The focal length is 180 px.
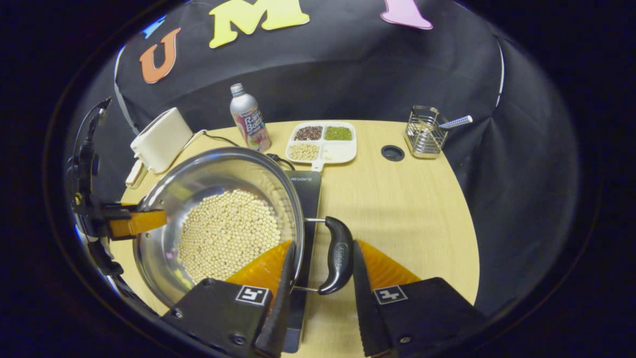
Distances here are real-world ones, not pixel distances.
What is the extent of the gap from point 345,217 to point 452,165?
0.663 m

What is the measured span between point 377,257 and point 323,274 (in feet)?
0.430

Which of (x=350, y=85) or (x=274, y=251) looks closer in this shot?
(x=274, y=251)

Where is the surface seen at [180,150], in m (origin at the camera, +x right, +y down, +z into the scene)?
(-0.508, -0.122, 0.479)

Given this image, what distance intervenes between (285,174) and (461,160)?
0.779 metres

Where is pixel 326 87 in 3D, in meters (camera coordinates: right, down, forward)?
(0.025, -0.315, 0.455)

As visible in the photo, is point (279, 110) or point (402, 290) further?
point (279, 110)

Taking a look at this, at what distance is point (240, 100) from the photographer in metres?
0.296

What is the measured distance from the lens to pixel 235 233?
0.651 ft

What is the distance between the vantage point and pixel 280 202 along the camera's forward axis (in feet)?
0.622

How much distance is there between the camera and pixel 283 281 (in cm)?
8.2

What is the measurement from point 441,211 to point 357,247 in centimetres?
22.0

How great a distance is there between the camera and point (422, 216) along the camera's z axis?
244 mm

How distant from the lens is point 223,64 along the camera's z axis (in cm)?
37.8

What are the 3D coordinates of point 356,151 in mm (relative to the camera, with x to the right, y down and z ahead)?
(79, -65, 346)

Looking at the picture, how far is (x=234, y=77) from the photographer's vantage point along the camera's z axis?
1.401 feet

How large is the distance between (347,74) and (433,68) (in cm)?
27.6

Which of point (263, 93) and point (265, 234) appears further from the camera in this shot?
point (263, 93)

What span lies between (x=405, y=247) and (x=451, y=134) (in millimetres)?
551

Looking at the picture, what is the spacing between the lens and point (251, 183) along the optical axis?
0.223m

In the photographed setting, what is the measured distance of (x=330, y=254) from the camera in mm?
125

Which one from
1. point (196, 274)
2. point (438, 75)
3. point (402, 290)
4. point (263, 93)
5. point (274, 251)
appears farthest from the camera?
point (263, 93)

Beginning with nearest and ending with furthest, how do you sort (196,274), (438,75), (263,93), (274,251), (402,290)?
(402,290), (274,251), (196,274), (438,75), (263,93)
